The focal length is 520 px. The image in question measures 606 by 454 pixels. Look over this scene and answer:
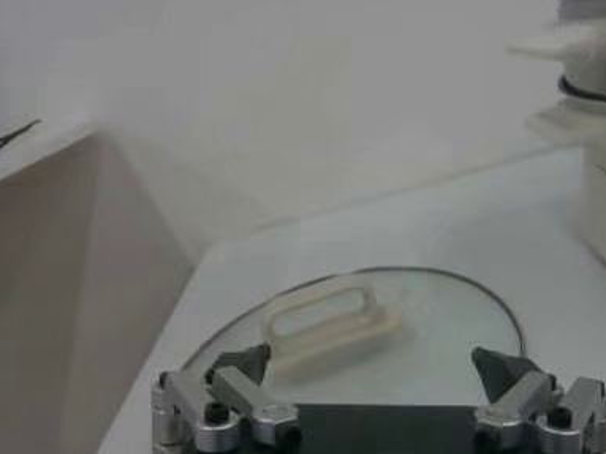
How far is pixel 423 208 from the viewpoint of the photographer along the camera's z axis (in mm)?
626

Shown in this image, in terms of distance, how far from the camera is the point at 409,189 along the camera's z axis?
2.284 feet

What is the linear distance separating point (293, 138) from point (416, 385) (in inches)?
15.95

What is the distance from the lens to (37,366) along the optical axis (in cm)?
84.3

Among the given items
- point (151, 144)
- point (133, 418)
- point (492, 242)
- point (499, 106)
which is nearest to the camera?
point (133, 418)

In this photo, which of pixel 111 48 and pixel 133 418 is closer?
pixel 133 418

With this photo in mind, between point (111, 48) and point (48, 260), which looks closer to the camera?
point (111, 48)

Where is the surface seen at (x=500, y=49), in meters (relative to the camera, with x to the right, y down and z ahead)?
(0.245, -0.220, 0.623)

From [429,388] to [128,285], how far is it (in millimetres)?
546

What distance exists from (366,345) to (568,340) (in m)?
0.153

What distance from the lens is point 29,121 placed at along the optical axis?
702mm

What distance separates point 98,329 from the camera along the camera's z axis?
813 millimetres

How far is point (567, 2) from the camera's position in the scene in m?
0.337

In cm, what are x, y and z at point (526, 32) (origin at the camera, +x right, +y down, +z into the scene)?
(27.4, -23.9, 61.3)

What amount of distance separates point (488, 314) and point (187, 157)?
0.454 metres

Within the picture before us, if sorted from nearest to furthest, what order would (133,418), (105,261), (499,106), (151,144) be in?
1. (133,418)
2. (499,106)
3. (151,144)
4. (105,261)

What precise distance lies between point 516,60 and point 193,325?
19.43 inches

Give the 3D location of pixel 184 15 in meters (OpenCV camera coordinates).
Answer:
(-0.141, -0.254, 0.639)

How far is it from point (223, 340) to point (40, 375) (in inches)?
19.95

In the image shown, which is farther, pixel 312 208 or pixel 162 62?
pixel 312 208

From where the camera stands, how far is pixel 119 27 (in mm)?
650

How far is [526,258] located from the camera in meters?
0.457

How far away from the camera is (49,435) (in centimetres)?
89.5
